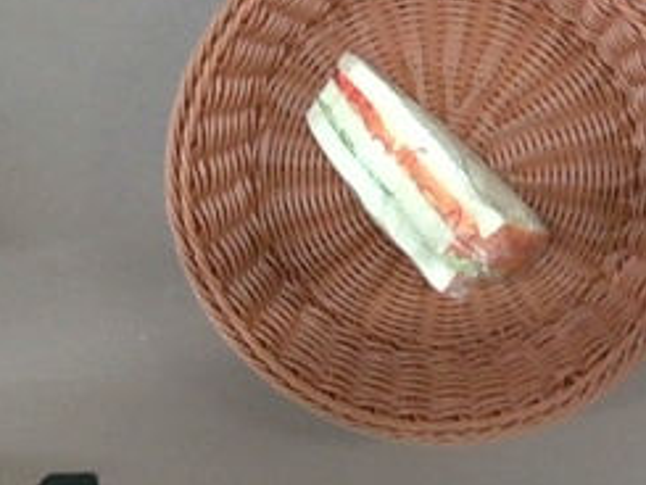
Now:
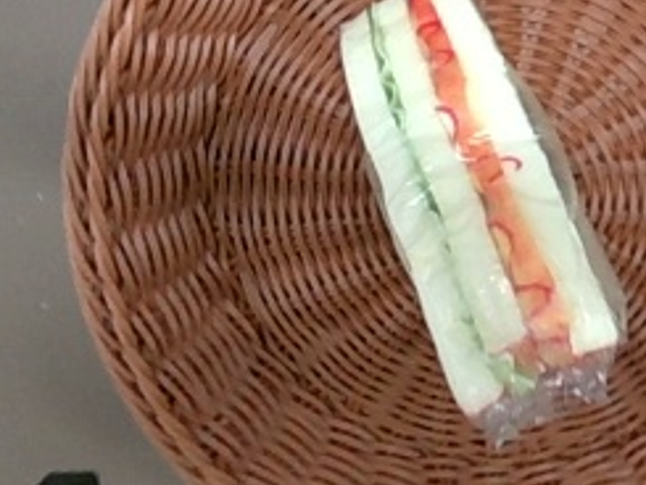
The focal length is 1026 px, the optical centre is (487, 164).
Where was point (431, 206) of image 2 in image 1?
[386, 192]
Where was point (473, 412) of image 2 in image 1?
[443, 289]
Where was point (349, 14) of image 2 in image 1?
[308, 104]
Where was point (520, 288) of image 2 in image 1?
[445, 215]
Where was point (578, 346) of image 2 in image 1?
[485, 234]
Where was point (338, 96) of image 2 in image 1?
[321, 155]
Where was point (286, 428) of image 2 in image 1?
[371, 367]
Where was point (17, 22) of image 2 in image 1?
[118, 189]
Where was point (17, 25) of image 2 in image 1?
[119, 190]
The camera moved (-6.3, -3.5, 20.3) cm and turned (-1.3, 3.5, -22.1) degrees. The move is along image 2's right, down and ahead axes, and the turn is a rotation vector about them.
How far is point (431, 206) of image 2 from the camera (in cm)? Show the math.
Same point in image 1: (386, 192)
Lens distortion: small
With the camera's turn undone = (386, 192) rotated by (1.3, -3.5, 22.1) degrees = (325, 117)
Shift in x = 325 - 431 = -106 px
Pixels from centre = 325 - 487 = -162 px
Depth = (focal length × move right - pixels from centre × move ahead) / shift = (1026 × (-6.3) - (-162) × 20.3) / (-106) = (-6463.8 - (-3288.6)) / (-106) = -3175.2 / (-106) = 30.0 cm
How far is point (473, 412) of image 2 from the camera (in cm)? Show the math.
Same point in image 1: (443, 289)
Lens distortion: small
With the camera's turn undone = (443, 289) rotated by (1.3, -3.5, 22.1) degrees = (342, 229)
Shift in y = 229 - 412 = -183 px
Pixels from centre = 229 - 164 = 65 px
Depth = (focal length × move down - pixels from centre × move ahead) / shift = (1026 × (-3.5) - 65 × 20.3) / (-183) = (-3591 - 1319.5) / (-183) = -4910.5 / (-183) = 26.8 cm
